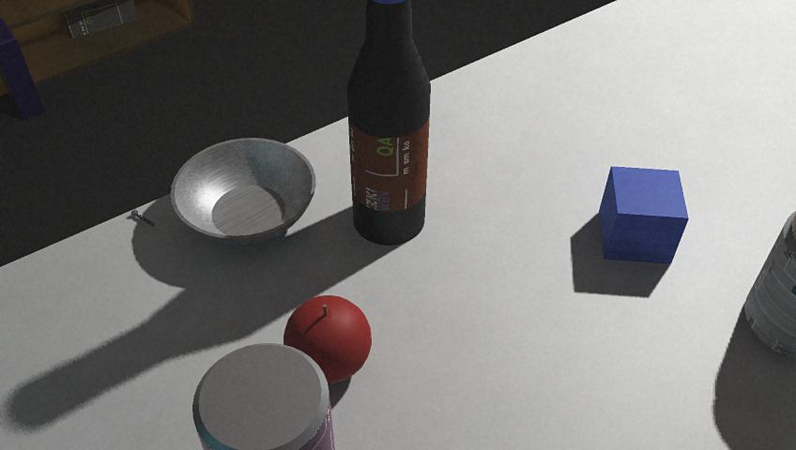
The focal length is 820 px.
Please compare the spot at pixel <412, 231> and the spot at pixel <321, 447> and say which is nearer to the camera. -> spot at pixel <321, 447>
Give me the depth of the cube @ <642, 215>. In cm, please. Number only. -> 61.6
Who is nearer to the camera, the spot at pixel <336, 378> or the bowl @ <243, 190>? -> spot at pixel <336, 378>
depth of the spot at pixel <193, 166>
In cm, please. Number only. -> 68.4
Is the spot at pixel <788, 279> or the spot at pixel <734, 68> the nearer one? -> spot at pixel <788, 279>
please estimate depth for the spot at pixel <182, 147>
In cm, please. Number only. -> 178.5
